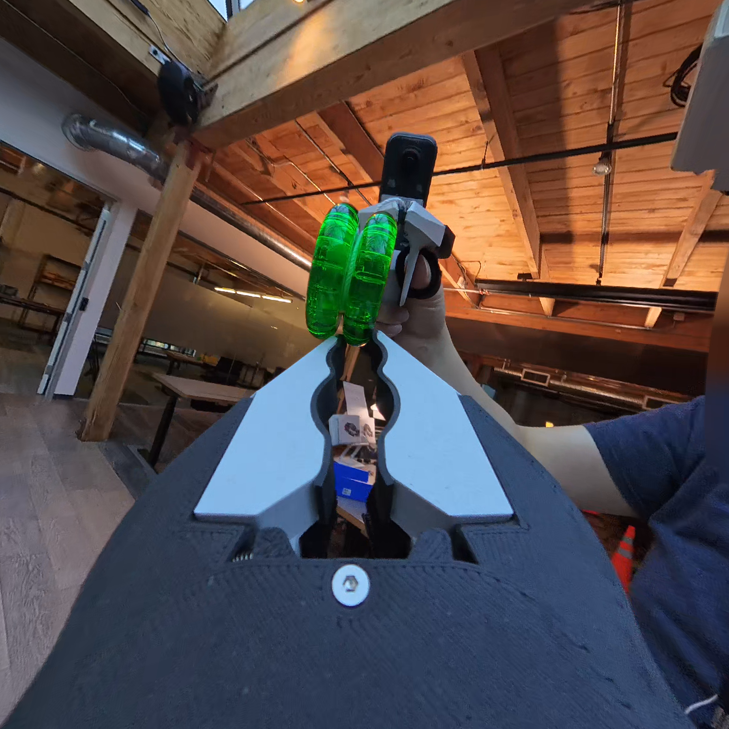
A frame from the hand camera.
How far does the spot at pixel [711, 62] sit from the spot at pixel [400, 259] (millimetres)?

1607 mm.

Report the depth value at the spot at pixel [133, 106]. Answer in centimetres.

348 cm.

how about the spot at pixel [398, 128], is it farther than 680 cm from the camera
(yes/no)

No.

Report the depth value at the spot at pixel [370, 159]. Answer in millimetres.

3035 mm.

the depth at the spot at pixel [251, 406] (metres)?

0.09 m.

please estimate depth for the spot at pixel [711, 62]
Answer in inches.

40 in.

